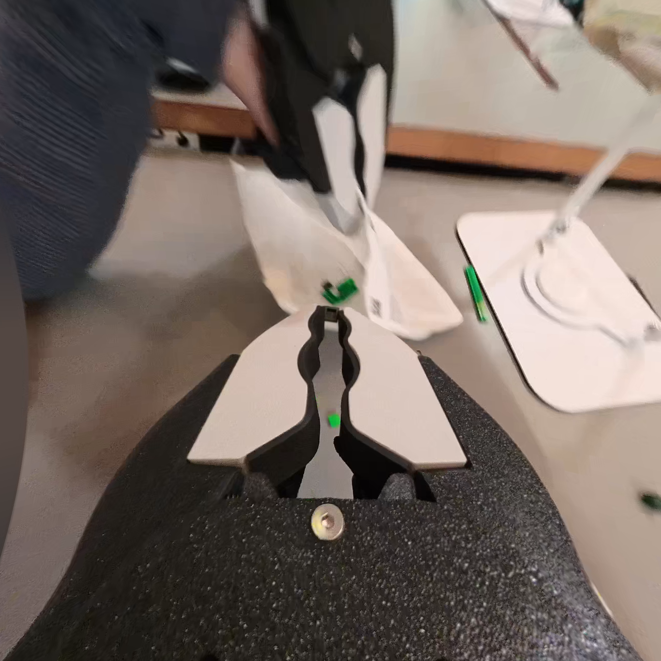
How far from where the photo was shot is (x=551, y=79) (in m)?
0.428

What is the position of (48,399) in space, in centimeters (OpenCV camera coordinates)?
(-20.5, 5.1, 20.2)

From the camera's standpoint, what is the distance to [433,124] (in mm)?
331

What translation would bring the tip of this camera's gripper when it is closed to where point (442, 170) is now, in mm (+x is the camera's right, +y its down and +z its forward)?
(150, -204, 228)

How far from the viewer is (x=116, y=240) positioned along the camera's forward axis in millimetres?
273

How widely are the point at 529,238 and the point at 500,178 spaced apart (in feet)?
0.371

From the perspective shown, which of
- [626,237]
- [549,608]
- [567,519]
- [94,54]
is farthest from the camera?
[626,237]

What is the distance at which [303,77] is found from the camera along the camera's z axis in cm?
11.7

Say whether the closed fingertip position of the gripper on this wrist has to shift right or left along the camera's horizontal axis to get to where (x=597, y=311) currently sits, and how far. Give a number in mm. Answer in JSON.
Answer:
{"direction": "right", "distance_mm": 262}

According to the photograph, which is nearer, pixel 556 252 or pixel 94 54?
pixel 94 54

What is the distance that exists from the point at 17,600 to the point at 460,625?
24.7cm

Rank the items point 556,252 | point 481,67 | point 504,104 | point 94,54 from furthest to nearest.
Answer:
point 481,67 → point 504,104 → point 556,252 → point 94,54

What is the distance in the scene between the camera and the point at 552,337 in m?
0.259

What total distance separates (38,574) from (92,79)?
0.870ft

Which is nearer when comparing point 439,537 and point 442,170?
point 439,537

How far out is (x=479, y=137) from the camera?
0.333 metres

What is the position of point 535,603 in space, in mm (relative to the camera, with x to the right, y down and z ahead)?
(30, 40, 41)

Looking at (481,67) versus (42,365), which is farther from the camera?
(481,67)

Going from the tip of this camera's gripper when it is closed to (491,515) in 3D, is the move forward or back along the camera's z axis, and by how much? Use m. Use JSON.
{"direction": "back", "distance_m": 0.089}

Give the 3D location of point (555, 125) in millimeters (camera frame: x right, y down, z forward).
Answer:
(290, -264, 357)

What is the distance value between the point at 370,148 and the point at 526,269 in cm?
22.1

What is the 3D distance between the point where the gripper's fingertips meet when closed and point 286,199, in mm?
103

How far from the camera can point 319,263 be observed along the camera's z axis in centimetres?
20.8

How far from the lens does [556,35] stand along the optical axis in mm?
528

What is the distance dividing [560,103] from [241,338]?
53.7cm

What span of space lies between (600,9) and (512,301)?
0.691 ft

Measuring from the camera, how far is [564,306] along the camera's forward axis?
0.877 ft
